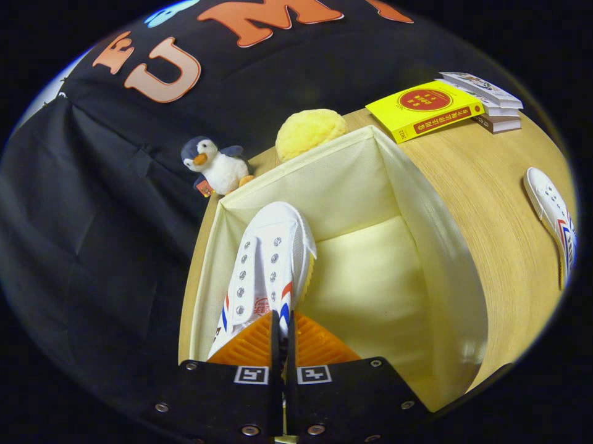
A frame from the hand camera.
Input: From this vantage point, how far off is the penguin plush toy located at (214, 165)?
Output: 19.4 inches
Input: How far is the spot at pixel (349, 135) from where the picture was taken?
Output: 6.4 inches
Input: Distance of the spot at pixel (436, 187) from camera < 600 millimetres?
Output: yes
